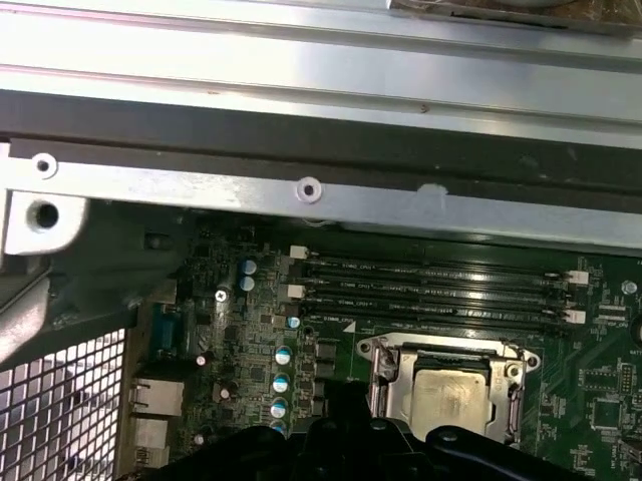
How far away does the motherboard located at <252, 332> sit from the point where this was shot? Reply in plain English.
The distance between the lens and the motherboard located at <252, 332> is 22.1 cm.
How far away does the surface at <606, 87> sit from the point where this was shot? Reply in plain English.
The distance between the lens and the surface at <606, 87> is 25.2 cm.
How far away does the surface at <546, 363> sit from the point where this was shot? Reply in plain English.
The distance between the lens and the surface at <546, 363> is 22.1 cm.
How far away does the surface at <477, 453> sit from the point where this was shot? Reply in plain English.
The distance between the lens and the surface at <477, 453> is 10.0 cm.
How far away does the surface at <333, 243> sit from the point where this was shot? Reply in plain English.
The distance between the lens and the surface at <333, 243> is 22.1 cm.
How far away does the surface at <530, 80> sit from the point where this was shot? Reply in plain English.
The distance between the lens and the surface at <530, 80> is 25.2 cm.
